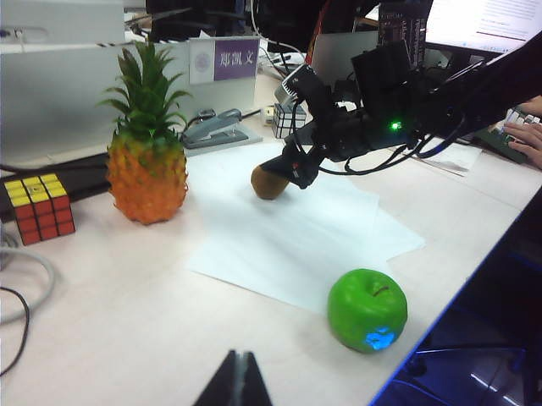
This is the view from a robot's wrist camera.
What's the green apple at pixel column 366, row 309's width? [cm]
7.8 cm.
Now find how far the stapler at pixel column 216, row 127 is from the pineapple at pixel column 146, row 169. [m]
0.285 m.
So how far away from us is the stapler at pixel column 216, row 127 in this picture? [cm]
73.0 cm.
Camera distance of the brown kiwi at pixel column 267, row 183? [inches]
23.0 in.
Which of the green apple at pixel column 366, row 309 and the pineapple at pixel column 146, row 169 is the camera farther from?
The pineapple.
